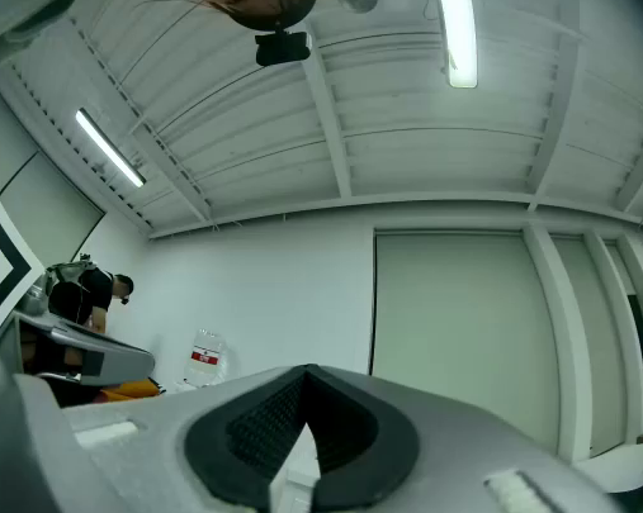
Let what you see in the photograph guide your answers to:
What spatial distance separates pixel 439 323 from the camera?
4.114 feet

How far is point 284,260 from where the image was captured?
1.774m

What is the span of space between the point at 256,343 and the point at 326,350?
0.556 m

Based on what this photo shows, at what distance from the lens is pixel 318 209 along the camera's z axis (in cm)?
208.6

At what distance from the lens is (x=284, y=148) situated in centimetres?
160.5

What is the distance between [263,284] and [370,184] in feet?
4.629

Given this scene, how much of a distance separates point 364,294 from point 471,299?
867 mm

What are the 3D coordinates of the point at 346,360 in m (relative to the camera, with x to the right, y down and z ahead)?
(0.172, 0.666, 1.128)

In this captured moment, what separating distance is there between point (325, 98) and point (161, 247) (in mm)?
3359

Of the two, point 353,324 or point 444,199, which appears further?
point 444,199

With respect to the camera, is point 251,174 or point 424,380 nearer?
point 424,380

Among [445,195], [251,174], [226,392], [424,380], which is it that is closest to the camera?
[226,392]

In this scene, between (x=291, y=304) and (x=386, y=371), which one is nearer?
(x=386, y=371)

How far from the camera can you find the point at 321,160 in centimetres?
168.0

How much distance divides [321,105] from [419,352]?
6.191 feet

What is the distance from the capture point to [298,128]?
1.457 meters

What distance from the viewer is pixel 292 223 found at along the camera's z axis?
206.0 centimetres

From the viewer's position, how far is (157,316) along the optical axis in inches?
70.86

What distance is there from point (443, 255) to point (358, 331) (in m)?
1.046

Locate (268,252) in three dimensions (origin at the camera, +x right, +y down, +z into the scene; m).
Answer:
(-0.537, -0.042, 1.887)

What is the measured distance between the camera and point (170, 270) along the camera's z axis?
2.233 meters

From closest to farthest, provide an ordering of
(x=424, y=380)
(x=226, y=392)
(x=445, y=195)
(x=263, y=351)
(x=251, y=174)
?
(x=226, y=392) < (x=424, y=380) < (x=263, y=351) < (x=445, y=195) < (x=251, y=174)

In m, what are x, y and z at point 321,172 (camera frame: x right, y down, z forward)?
(0.007, -0.805, 1.780)
